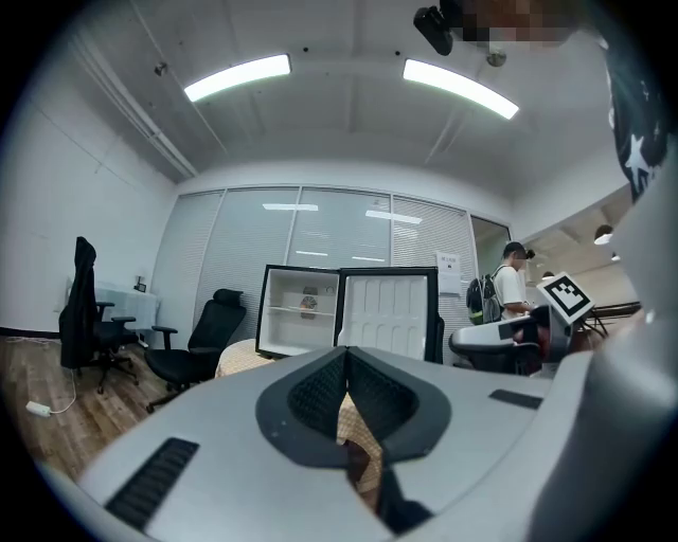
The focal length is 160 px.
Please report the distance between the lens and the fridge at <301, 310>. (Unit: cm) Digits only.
78
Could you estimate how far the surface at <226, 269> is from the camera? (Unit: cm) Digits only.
155
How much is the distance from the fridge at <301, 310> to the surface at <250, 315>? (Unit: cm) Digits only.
101
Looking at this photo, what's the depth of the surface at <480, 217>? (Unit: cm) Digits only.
178
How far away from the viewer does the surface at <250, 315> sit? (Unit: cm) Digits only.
145
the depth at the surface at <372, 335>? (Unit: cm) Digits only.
62
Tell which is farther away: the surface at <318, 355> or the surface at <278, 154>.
surface at <278, 154>
